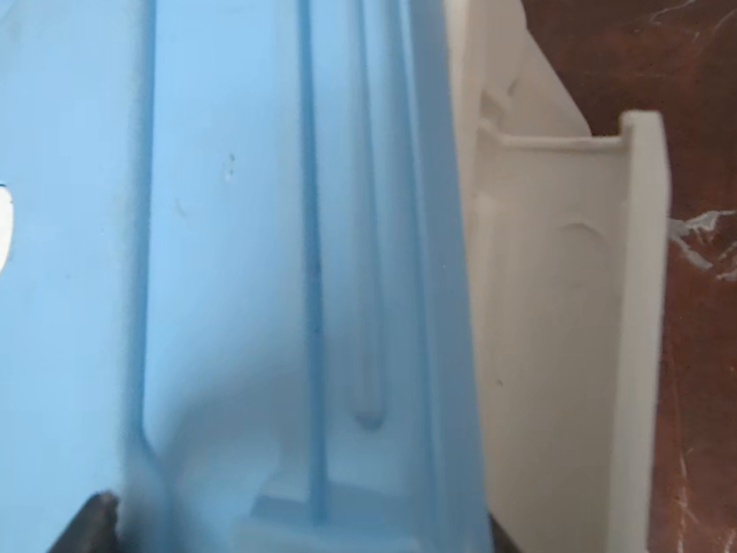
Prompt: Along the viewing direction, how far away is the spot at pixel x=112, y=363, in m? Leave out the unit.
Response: 0.11

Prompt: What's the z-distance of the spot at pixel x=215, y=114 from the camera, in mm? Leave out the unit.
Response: 99

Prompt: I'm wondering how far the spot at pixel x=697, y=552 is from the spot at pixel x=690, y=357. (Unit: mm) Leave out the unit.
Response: 58

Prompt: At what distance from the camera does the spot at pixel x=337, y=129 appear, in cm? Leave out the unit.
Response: 8

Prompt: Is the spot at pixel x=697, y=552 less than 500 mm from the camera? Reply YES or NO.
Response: YES

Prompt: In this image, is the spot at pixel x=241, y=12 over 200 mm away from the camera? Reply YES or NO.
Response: NO

